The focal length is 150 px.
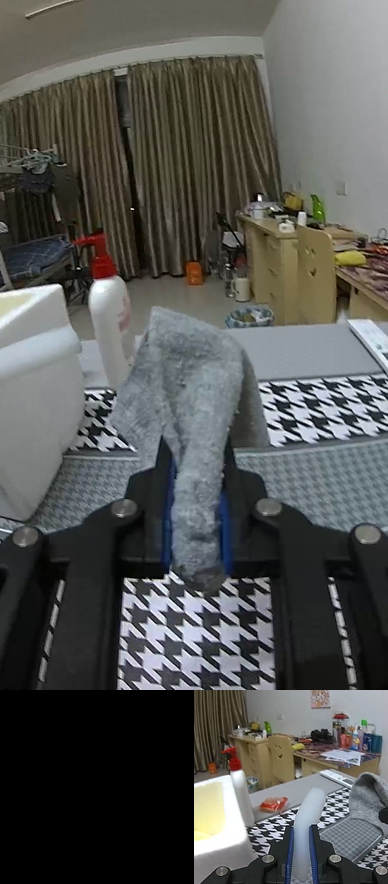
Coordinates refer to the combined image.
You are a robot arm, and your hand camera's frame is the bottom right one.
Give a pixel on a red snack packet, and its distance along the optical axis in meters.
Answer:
[273, 803], 0.431 meters

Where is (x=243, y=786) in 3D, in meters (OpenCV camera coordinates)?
(-0.108, -0.001, 0.330)

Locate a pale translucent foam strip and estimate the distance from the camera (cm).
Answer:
(308, 815), 13.2 cm

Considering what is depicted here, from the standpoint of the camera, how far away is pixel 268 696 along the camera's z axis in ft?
7.59

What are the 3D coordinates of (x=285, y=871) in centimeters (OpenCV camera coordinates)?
(-0.3, 4.3, 6.8)

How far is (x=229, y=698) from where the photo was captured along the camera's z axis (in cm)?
302.5

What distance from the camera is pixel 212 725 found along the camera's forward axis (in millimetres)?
3068

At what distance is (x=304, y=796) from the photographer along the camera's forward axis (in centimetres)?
50.5

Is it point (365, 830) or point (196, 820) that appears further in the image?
point (365, 830)

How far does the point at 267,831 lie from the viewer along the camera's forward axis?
36.0cm

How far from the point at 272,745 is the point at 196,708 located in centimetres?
283.0

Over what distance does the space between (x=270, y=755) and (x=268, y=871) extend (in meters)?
1.49

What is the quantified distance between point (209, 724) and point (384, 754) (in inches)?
140.40

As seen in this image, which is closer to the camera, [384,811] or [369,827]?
[384,811]

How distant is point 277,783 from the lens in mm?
1576

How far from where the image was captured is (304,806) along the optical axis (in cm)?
14.3

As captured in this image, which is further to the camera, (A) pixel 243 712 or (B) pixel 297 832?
(A) pixel 243 712

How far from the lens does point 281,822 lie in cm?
39.0

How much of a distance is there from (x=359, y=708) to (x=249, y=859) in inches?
54.68

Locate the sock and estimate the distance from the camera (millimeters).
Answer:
[370, 798], 170 millimeters
